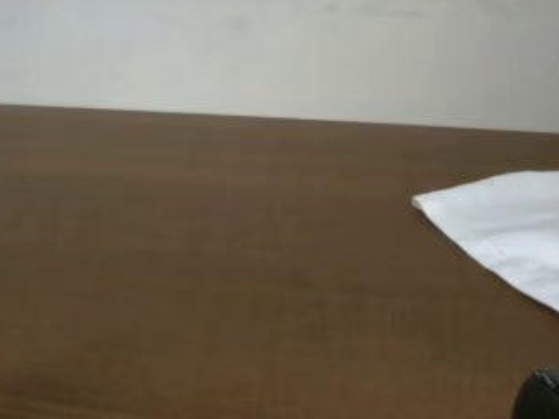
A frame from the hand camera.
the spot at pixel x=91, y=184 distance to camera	50.1 cm.
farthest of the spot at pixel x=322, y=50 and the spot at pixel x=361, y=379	The spot at pixel x=322, y=50.
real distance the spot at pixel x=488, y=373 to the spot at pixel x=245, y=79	38.8 cm.
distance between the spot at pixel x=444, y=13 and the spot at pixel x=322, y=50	12.0 cm.
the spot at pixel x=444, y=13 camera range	57.5 cm.
